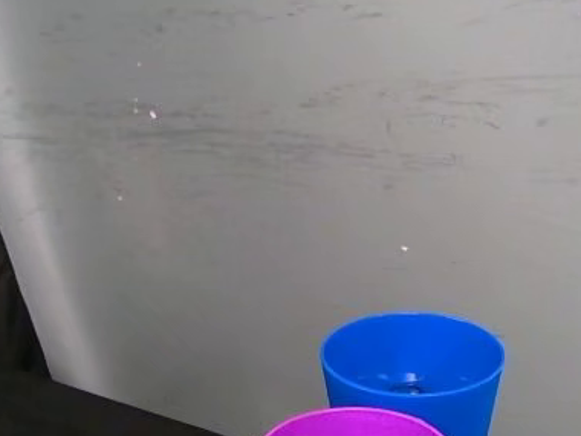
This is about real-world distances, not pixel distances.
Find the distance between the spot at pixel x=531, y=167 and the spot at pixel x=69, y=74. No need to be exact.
about 58 cm
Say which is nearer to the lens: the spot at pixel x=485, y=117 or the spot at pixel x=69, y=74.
the spot at pixel x=485, y=117
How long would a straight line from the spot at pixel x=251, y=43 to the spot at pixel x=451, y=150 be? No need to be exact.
about 24 cm
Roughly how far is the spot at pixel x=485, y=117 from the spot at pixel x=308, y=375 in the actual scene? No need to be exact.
about 40 cm
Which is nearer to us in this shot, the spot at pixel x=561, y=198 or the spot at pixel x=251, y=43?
the spot at pixel x=561, y=198
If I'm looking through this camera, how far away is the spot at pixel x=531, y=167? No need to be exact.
about 56 cm
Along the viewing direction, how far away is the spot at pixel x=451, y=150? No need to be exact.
about 59 cm
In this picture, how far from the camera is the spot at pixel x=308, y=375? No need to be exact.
about 78 cm
